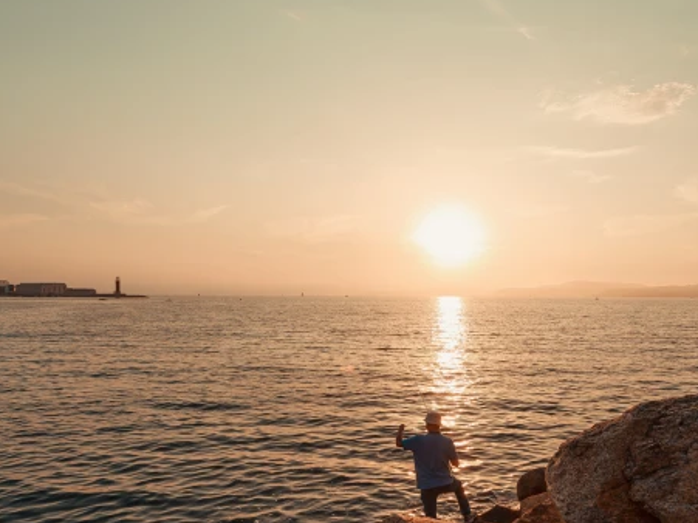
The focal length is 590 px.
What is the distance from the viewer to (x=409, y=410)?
32.0 m

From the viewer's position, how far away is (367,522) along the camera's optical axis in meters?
15.7

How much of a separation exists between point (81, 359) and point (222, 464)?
3778 cm

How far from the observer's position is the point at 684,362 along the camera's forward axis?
161 ft

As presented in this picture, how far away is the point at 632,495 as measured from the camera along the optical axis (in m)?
5.95

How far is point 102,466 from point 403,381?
83.9ft

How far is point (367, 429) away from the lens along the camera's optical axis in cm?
2722

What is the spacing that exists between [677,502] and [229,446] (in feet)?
69.2

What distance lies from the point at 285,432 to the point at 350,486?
8.06 meters

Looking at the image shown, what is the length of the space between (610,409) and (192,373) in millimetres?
30702

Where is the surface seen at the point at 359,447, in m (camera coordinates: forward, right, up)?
(23.92, 0.50, -7.82)

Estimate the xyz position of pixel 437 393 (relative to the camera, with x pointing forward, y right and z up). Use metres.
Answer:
(37.45, 5.83, -8.76)

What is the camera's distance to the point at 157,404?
33.4 meters

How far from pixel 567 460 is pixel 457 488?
7.86m

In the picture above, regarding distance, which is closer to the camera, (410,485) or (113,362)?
(410,485)

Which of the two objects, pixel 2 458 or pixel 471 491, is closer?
pixel 471 491

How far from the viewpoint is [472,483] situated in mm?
18938

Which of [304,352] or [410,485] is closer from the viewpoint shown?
[410,485]

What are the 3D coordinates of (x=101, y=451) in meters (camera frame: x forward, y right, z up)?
(23.89, -9.74, -7.65)

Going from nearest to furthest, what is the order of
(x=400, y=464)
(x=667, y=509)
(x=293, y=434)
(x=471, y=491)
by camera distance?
(x=667, y=509) < (x=471, y=491) < (x=400, y=464) < (x=293, y=434)

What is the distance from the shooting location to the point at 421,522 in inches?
227

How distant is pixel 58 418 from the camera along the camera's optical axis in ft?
98.3

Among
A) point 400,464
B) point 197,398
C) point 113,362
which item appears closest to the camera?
point 400,464
